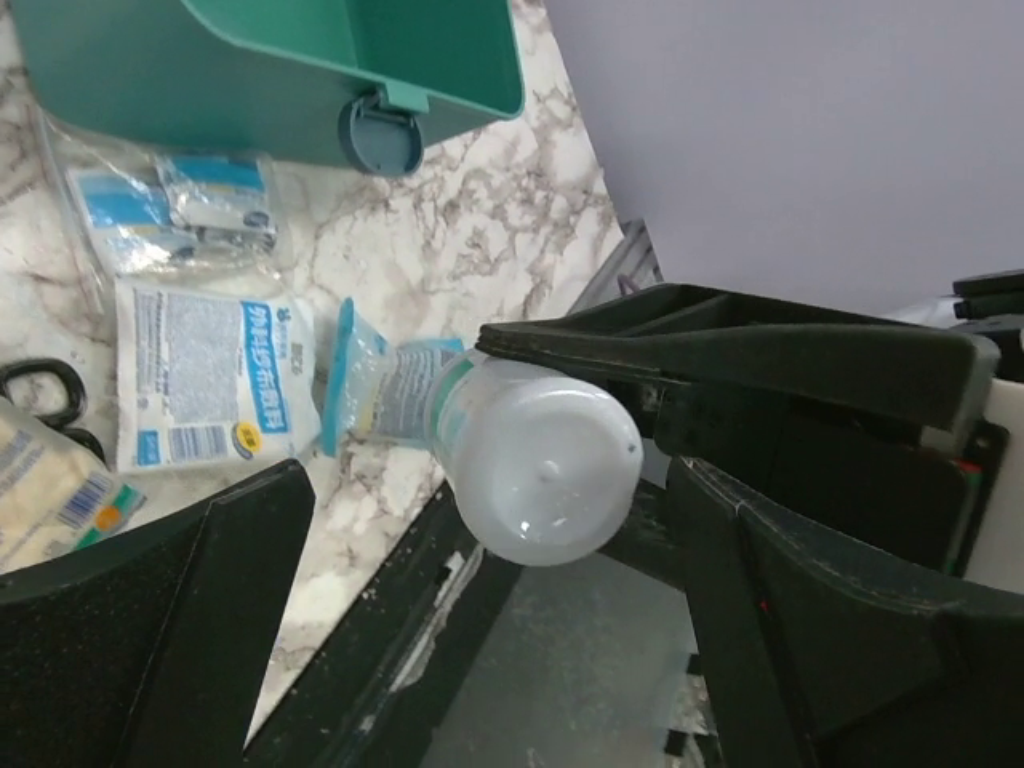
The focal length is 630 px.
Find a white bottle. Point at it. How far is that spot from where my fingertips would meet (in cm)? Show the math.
Where the fingertips would meet: pixel (487, 470), depth ≈ 14.9 cm
White bottle: pixel (538, 448), depth ≈ 14.2 cm
Ahead = object depth - fingertip depth = 14.2 - 14.9 = -0.7 cm
Right of the fingertips ≈ 1.2 cm
Down from the fingertips ≈ -0.6 cm
Total distance = sqrt(ahead^2 + right^2 + down^2) = sqrt((-0.7)^2 + 1.2^2 + (-0.6)^2) = 1.5 cm
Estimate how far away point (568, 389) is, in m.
0.142
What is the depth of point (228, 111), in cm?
27.6
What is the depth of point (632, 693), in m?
0.695
